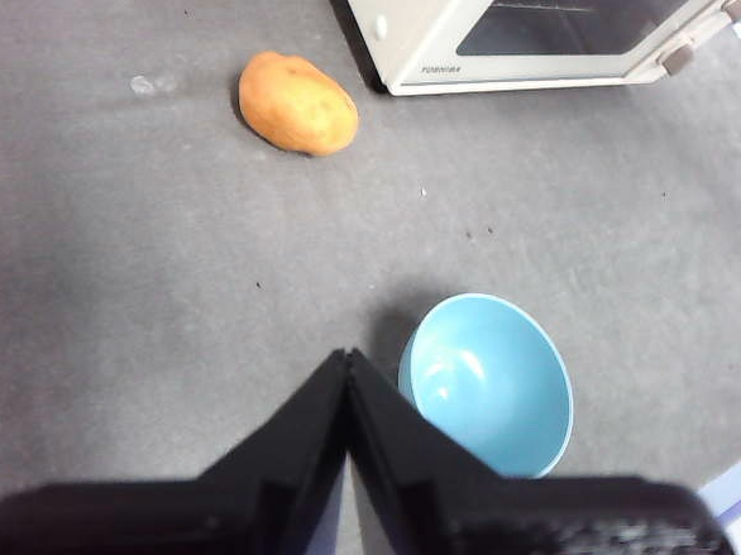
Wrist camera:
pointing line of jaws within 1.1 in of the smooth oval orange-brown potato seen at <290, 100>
No
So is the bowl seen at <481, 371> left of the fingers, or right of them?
Right
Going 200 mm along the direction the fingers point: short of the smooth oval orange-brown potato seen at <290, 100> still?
Yes
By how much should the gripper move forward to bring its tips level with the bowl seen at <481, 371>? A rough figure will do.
25 cm
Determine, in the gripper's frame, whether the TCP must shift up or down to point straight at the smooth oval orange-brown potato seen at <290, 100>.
Up
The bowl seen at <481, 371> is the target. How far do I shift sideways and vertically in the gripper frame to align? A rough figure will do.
Right by 10 cm and down by 15 cm
